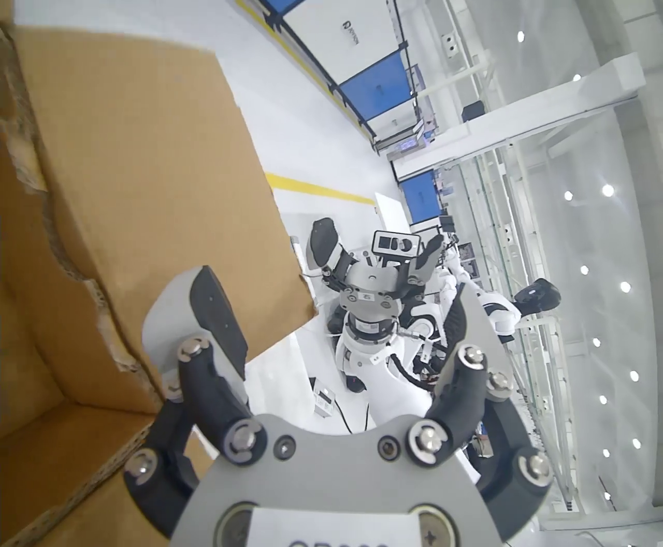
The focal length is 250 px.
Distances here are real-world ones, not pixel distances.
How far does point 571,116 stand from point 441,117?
2316mm

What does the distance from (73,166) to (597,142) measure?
641.7 centimetres

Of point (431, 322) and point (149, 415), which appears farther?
point (431, 322)

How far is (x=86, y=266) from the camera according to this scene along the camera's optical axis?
12.0 centimetres

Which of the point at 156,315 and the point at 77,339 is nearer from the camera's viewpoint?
the point at 156,315

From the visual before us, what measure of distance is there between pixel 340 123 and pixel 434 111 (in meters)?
2.986

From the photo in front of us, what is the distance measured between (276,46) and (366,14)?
1.001 m

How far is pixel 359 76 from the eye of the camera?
3.244 metres

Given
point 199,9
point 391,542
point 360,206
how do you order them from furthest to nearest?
point 360,206, point 199,9, point 391,542

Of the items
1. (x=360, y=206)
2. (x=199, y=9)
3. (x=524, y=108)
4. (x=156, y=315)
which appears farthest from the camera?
(x=524, y=108)

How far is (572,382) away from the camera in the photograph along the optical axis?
5502mm

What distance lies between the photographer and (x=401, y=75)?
336.6 cm

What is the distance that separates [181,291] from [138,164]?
10.2cm

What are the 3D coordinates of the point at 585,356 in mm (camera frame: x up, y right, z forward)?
(-1937, 5805, 5405)

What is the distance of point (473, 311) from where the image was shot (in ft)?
0.337

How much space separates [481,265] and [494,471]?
24.604ft

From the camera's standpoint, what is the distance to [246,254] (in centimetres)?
19.1

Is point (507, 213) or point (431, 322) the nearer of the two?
point (431, 322)

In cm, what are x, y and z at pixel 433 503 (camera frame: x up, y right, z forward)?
(-4.8, 2.0, 4.9)

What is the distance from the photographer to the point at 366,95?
12.036ft

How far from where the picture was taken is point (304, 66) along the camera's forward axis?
2.759 meters

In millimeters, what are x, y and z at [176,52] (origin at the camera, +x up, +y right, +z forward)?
(160, -116, 166)

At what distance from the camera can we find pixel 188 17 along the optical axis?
1299mm
